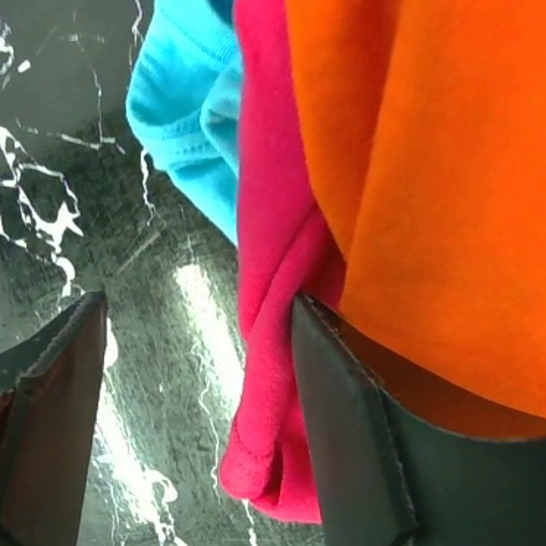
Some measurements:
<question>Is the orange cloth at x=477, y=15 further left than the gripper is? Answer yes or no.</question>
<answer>No.</answer>
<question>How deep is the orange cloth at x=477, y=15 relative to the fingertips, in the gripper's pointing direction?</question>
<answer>Approx. 21 millimeters.</answer>
